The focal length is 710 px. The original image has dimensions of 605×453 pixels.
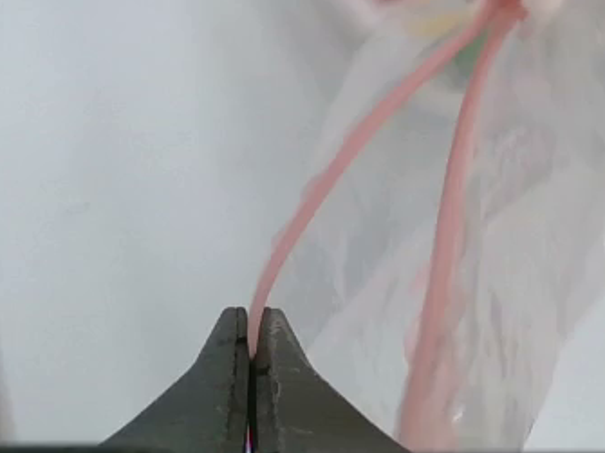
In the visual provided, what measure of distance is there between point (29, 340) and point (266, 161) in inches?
9.72

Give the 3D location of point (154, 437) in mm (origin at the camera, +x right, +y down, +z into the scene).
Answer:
(-17, 24, 79)

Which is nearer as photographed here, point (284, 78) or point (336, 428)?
point (336, 428)

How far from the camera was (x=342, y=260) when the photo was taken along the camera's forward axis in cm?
50.4

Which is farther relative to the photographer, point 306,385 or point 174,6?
point 174,6

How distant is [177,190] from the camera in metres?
0.555

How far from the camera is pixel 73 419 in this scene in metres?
0.543

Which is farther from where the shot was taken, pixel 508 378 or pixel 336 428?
pixel 508 378

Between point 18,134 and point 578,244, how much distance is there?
46.4cm

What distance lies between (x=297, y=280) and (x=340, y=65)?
0.545 feet

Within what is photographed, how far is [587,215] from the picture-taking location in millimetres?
463

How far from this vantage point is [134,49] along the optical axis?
1.933 feet

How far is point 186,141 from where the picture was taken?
55.9 centimetres

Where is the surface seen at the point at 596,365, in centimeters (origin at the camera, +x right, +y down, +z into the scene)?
(18.7, 8.8, 45.5)

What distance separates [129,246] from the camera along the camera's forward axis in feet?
1.828

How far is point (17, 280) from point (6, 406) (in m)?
0.105

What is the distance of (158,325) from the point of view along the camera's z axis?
21.18 inches

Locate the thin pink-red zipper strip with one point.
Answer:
(450,184)
